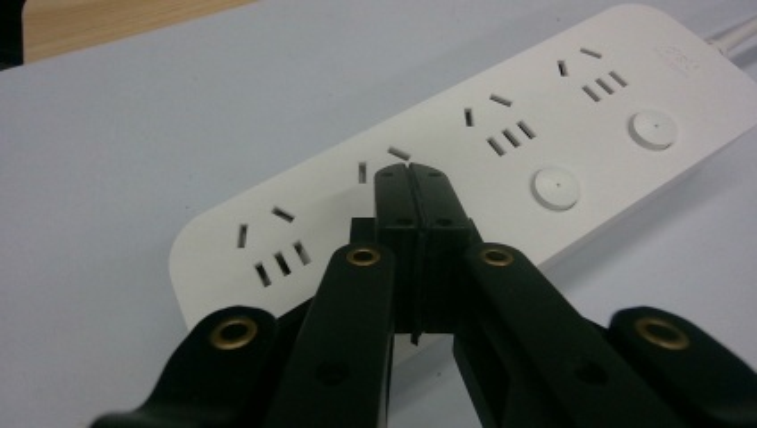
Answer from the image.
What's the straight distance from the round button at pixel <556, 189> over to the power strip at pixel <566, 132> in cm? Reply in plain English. Estimated: 2.3 cm.
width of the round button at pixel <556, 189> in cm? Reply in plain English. It's about 1.4 cm across.
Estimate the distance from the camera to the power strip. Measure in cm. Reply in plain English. Roughly 12.8 cm.
